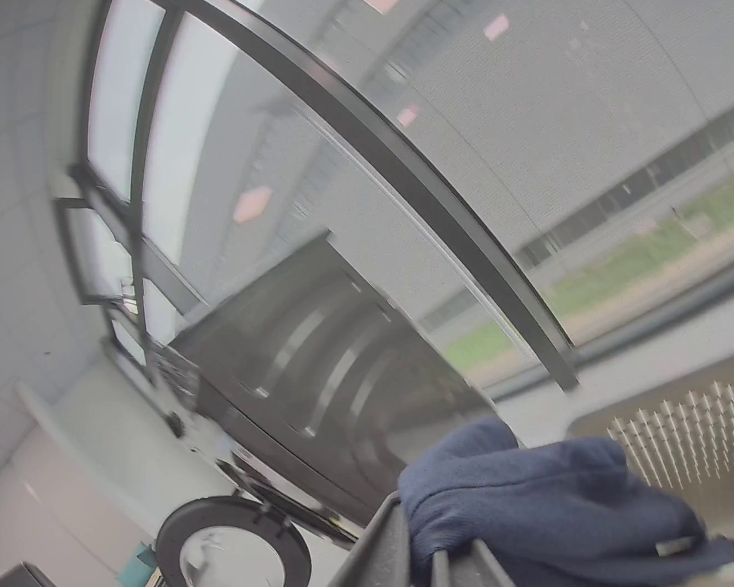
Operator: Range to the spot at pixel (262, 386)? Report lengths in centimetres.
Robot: 36
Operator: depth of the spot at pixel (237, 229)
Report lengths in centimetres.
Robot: 132
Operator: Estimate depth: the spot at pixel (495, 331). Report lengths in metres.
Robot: 0.98
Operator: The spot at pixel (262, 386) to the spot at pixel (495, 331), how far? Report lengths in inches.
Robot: 34
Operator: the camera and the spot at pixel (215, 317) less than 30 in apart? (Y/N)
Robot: Y
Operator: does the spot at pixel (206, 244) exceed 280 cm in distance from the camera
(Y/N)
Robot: N
